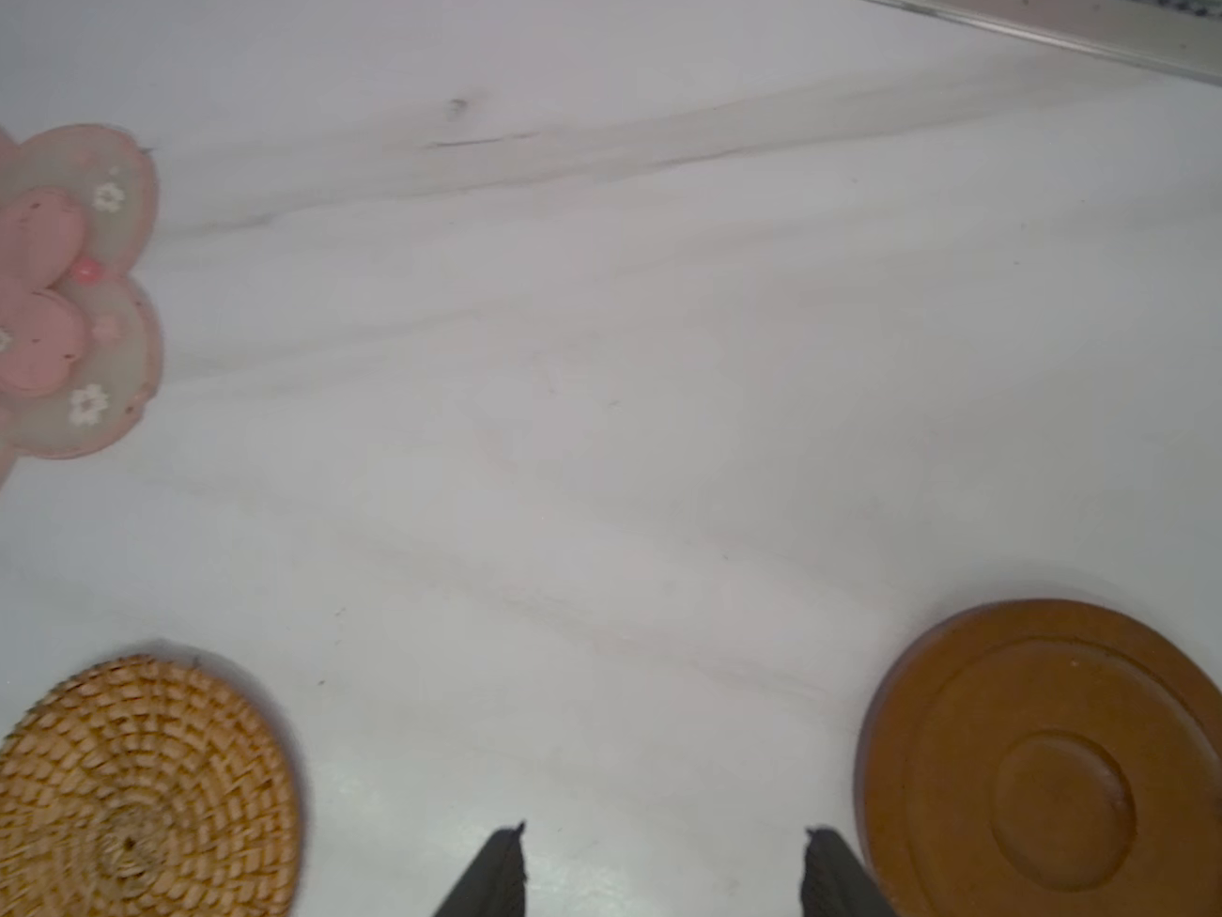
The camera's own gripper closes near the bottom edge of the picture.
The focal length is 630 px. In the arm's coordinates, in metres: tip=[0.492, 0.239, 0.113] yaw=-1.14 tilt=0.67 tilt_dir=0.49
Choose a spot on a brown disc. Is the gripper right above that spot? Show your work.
Brown disc: at (1061, 790)
Going straight down, the gripper lands at: (680, 768)
Error right in the picture ≈ 0.109 m
Error up in the picture ≈ -0.003 m
Picture right, in the arm's axes = (cos(yaw), sin(yaw)) = (cos(-1.14), sin(-1.14)) = (0.418, -0.909)
Picture up, in the arm's axes = (-sin(yaw), cos(yaw)) = (0.909, 0.418)
Move = error right × picture right + error up × picture up = 0.109 × (0.418, -0.909) + (-0.003) × (0.909, 0.418) = (0.043, -0.100) m
New position = tip + move = (0.492, 0.239) + (0.043, -0.100) = (0.535, 0.139) m
Length of the move = √(0.043² + (-0.100)²) = 0.109 m
Lined up (within 0.02 m)? 0.109 ≥ 0.02, so no
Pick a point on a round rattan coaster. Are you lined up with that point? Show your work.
Round rattan coaster: at (134, 826)
Going straight down, the gripper lands at: (680, 768)
Error right in the picture ≈ -0.172 m
Error up in the picture ≈ -0.019 m
Picture right, in the arm's axes = (cos(yaw), sin(yaw)) = (cos(-1.14), sin(-1.14)) = (0.418, -0.909)
Picture up, in the arm's axes = (-sin(yaw), cos(yaw)) = (0.909, 0.418)
Move = error right × picture right + error up × picture up = -0.172 × (0.418, -0.909) + (-0.019) × (0.909, 0.418) = (-0.089, 0.148) m
New position = tip + move = (0.492, 0.239) + (-0.089, 0.148) = (0.403, 0.387) m
Length of the move = √((-0.089)² + 0.148²) = 0.173 m
Lined up (within 0.02 m)? 0.173 ≥ 0.02, so no
